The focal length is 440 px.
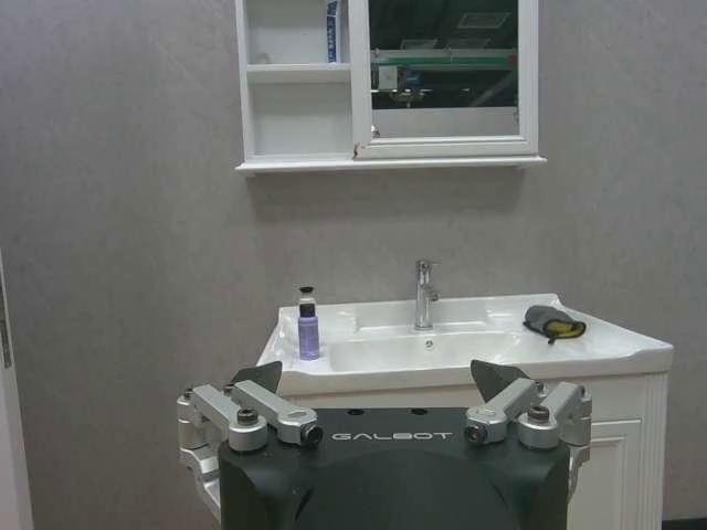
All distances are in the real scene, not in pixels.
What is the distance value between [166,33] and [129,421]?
65.0 centimetres

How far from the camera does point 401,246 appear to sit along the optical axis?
759 millimetres

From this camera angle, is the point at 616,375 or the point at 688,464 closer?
the point at 616,375

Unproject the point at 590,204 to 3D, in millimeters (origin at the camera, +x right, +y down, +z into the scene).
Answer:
(414, -117, 758)

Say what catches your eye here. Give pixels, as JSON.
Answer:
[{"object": "dark cap", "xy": [306, 296]}]

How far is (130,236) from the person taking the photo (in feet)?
2.359

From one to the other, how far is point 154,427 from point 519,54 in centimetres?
88.3

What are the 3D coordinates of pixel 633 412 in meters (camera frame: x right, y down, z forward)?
(0.392, 0.199, 0.605)

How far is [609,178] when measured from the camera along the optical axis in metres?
0.754

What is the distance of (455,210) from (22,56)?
2.427 feet

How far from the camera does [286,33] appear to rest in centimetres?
70.9

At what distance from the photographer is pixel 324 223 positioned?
2.455 ft

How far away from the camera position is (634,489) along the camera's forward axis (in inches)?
23.99

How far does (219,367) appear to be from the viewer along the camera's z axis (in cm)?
75.3

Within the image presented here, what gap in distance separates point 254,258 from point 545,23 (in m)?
0.633

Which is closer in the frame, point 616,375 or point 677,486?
point 616,375

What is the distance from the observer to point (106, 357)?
73.5 cm
